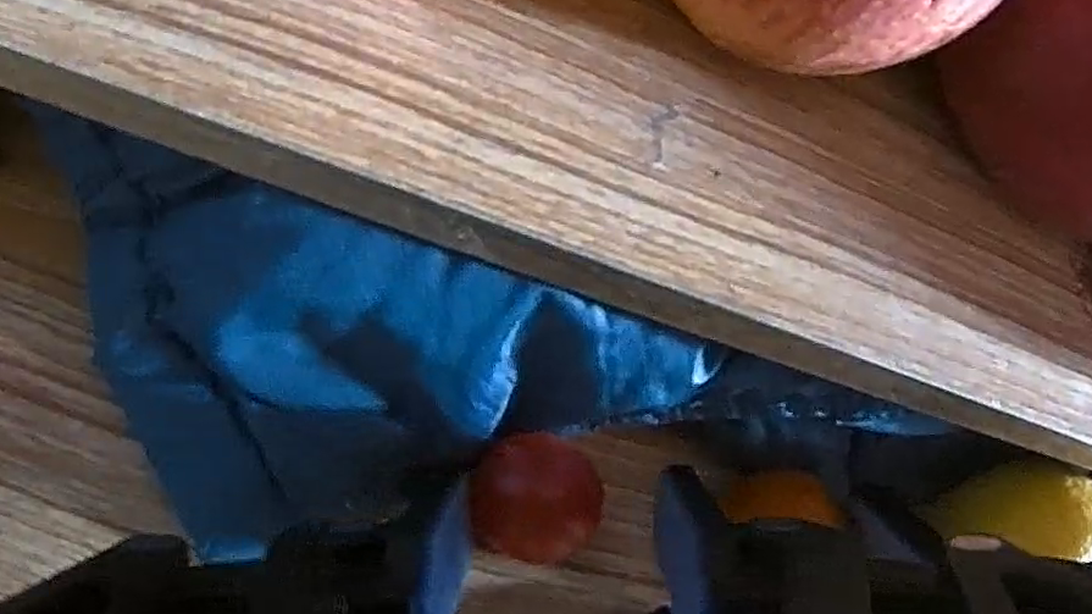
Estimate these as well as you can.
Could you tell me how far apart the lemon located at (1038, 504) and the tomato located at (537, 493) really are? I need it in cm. 10.6 centimetres
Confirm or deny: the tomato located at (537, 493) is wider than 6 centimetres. no
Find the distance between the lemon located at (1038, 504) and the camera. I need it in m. 0.168 metres
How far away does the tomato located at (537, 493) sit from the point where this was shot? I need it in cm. 15.4 centimetres
